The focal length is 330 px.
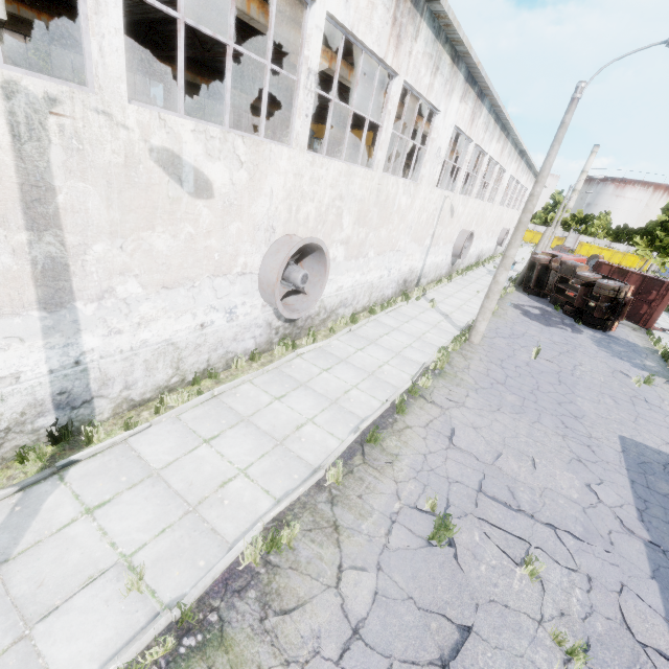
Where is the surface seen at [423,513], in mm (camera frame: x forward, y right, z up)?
(5945, 1589, -3186)

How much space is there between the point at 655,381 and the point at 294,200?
16389 mm

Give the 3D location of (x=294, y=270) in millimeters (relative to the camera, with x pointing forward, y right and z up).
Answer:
(8719, -1049, 1676)

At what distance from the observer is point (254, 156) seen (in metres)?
6.84

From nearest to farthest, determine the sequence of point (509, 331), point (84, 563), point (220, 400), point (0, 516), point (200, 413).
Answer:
point (84, 563) < point (0, 516) < point (200, 413) < point (220, 400) < point (509, 331)

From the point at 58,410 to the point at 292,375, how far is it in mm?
4919

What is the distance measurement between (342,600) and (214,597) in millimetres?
1668

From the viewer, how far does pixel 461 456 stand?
754 cm

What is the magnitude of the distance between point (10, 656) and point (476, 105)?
2135 centimetres

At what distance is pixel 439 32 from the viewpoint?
1073 centimetres

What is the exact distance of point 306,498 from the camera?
5809 millimetres

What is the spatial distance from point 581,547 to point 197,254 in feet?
29.3

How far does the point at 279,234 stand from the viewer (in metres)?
8.35

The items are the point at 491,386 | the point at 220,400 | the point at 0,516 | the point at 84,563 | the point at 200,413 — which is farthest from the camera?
the point at 491,386

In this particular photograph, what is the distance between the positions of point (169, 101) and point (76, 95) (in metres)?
22.4

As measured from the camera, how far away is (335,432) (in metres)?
7.43

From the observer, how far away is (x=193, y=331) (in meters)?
7.34

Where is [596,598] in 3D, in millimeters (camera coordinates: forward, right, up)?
(5227, 4091, -4124)

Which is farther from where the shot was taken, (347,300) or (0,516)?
(347,300)

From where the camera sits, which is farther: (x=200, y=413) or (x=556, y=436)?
(x=556, y=436)

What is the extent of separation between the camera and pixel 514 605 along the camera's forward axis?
4.89 metres

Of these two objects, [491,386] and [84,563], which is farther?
[491,386]

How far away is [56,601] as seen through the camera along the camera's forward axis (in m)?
3.88
